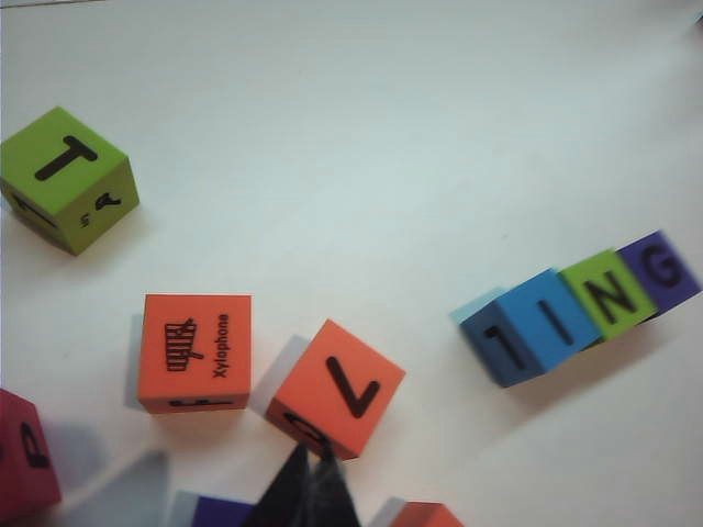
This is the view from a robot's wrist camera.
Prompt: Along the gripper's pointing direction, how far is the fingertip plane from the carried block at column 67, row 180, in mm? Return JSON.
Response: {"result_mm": 184}

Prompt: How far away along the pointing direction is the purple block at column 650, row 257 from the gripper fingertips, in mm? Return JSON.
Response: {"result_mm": 240}

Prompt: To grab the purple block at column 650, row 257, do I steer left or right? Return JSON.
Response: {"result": "right"}

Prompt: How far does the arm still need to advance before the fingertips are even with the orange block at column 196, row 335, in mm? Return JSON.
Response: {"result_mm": 133}

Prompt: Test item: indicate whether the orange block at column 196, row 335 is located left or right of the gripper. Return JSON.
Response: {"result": "left"}

